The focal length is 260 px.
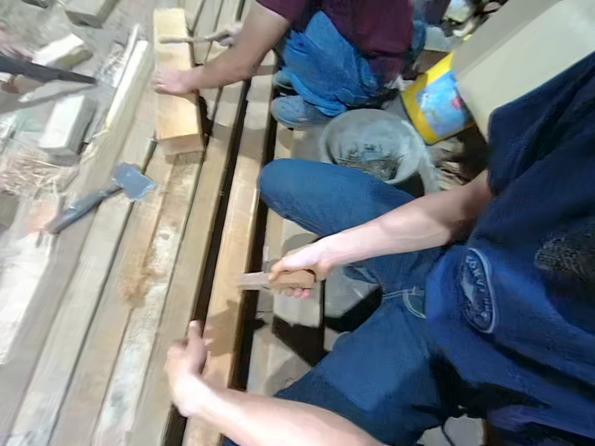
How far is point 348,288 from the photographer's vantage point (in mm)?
763

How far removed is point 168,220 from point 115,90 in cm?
90.4

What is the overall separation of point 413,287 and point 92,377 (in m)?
0.68

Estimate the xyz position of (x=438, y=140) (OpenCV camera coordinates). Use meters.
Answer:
(0.523, -0.307, 0.955)

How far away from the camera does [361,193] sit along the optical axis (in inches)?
19.72

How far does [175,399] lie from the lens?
0.36 meters

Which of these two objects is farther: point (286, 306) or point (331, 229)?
point (286, 306)

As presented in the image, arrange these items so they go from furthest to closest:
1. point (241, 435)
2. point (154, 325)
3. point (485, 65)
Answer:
point (485, 65), point (154, 325), point (241, 435)

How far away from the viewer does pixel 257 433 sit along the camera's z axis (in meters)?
0.32

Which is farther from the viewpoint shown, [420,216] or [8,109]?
[8,109]

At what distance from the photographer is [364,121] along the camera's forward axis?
82.2 centimetres

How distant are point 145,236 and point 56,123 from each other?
0.76 metres

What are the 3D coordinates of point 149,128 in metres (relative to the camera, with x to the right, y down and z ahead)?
(-0.484, -0.307, 0.841)

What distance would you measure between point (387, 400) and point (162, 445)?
0.47 m

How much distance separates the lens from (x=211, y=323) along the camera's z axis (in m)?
0.60

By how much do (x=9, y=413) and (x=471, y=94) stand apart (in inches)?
55.92

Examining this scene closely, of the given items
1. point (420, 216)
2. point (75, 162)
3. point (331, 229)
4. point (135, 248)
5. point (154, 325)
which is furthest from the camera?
point (75, 162)

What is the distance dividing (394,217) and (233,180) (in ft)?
1.74

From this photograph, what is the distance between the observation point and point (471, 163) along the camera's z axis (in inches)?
38.24

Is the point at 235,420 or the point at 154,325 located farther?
the point at 154,325

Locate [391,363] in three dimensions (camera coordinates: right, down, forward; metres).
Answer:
(0.155, 0.232, 0.428)

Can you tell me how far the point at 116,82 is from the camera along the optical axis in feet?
3.94

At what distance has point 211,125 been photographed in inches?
35.19
